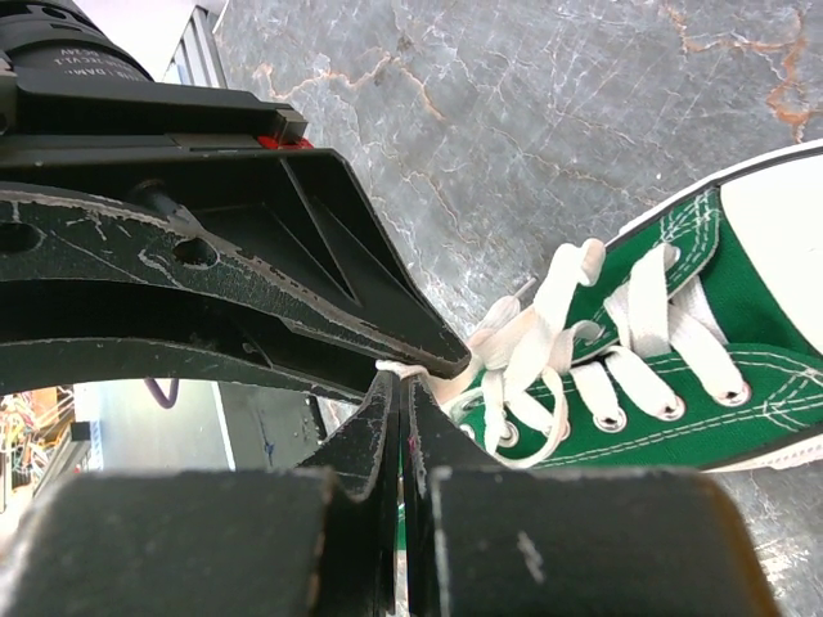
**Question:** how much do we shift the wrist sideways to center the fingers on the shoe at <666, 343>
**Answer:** Right 3.1 inches

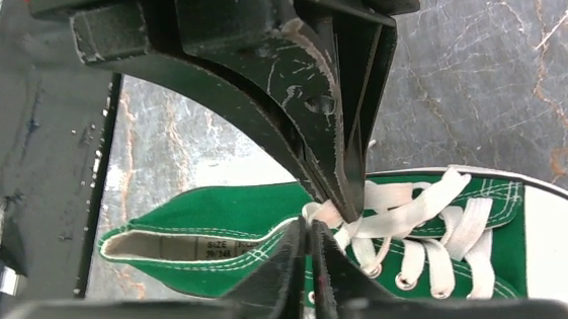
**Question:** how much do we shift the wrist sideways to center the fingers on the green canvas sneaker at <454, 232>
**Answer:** Right 2.6 inches

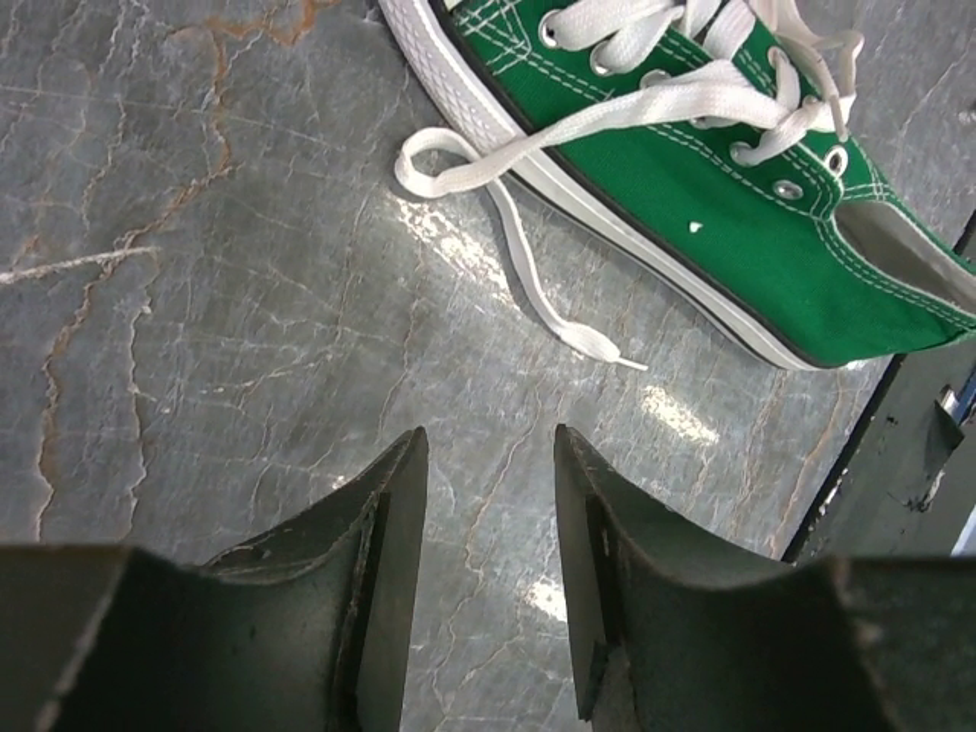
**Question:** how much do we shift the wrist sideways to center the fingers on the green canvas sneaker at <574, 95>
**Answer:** Right 1.0 inches

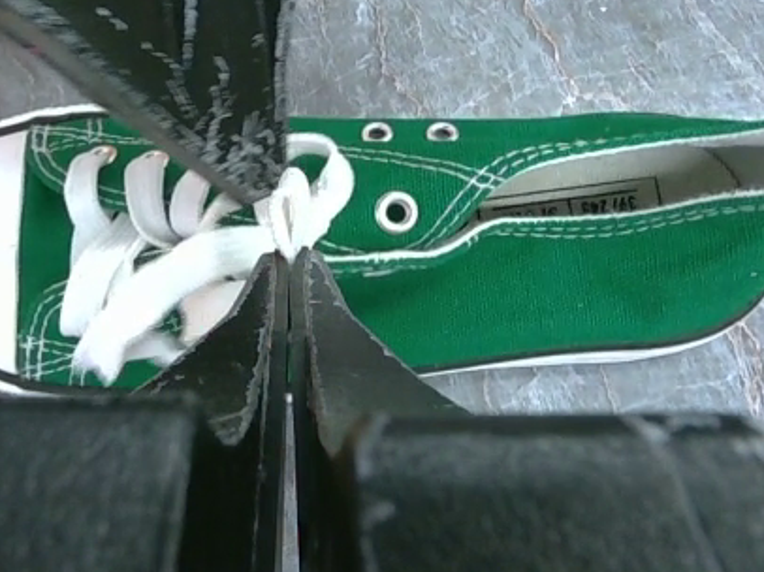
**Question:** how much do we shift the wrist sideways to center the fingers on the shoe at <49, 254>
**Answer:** Left 2.7 inches

